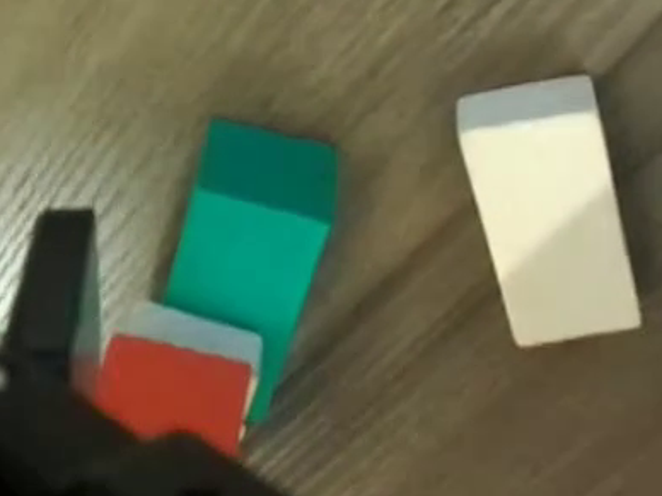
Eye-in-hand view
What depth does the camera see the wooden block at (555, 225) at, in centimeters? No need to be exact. 28 cm.
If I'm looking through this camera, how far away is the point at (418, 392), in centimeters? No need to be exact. 33 cm.
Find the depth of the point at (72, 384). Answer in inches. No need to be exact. 5 in.
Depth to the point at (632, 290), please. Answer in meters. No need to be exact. 0.29 m.
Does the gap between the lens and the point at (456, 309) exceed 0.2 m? Yes.
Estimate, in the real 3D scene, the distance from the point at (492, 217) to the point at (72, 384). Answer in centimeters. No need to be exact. 17 cm.
